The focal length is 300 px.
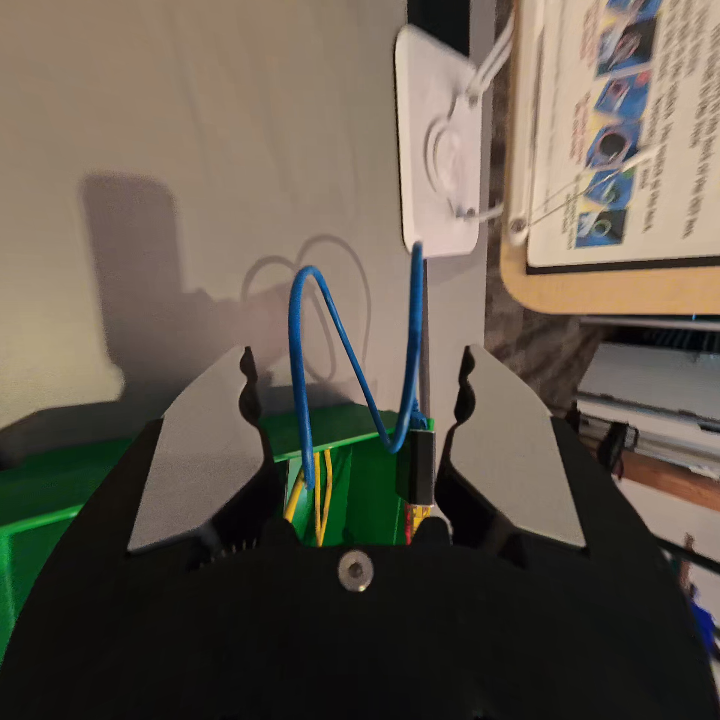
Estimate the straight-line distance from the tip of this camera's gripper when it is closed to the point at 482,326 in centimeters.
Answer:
43.5

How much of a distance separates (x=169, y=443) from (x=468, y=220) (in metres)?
0.420

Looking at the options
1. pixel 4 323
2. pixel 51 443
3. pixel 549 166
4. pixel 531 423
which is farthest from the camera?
pixel 549 166

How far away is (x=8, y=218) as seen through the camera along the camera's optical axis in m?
0.166

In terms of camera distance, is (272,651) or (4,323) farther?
(4,323)

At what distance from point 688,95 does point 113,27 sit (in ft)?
1.194

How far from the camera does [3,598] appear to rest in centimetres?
15.4

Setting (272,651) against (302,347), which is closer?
(272,651)

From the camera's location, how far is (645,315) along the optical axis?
3.338 m

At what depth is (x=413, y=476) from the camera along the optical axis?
23.7 centimetres

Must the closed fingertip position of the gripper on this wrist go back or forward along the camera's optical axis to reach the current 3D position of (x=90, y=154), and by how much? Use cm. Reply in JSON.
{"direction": "forward", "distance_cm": 3.7}

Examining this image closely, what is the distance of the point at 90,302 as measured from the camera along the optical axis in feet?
0.635

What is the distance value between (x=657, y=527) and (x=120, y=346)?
229.81 inches

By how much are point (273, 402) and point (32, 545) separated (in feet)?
0.568

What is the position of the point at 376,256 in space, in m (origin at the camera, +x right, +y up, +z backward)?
(0.019, 0.116, -0.340)

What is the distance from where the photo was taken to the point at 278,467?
27.9 cm

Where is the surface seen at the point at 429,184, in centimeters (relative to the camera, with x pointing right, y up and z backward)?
(8.5, 21.5, -37.0)

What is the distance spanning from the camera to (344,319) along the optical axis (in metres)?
0.328

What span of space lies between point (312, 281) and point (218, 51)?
172 millimetres

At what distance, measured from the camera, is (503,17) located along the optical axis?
1519mm

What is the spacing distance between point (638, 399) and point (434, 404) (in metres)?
4.094

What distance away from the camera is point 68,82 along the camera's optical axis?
0.564 ft

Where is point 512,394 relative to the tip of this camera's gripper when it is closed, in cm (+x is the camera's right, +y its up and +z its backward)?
(4.9, -1.8, 5.1)

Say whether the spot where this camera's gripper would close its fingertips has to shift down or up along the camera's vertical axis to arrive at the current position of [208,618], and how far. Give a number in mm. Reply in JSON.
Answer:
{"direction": "down", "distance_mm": 45}

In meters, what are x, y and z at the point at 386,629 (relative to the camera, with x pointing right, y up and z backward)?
(0.004, -0.039, -0.044)

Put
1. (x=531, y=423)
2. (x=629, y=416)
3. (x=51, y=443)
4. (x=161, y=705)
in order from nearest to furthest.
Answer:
(x=161, y=705), (x=531, y=423), (x=51, y=443), (x=629, y=416)
